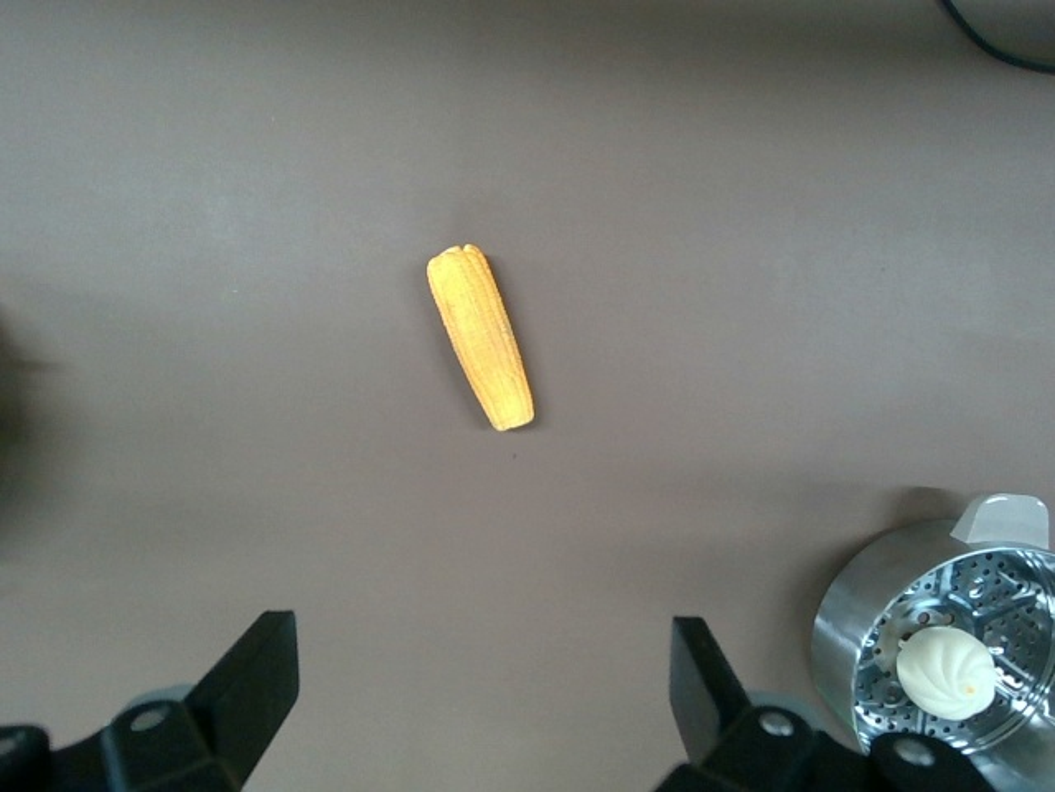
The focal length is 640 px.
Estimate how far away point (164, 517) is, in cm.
57.0
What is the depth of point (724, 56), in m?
0.528
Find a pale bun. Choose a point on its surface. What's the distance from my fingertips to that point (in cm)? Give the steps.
Where the fingertips would meet: pixel (489, 631), depth ≈ 16.4 cm
Pale bun: pixel (945, 664), depth ≈ 54.6 cm
Ahead = object depth - fingertip depth = 54.6 - 16.4 = 38.2 cm
Right of the fingertips ≈ 36.8 cm
Down from the fingertips ≈ 17.0 cm
Distance = √(ahead² + right² + down²) = √(38.2² + 36.8² + 17.0²) = 55.7 cm
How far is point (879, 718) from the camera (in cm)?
59.3
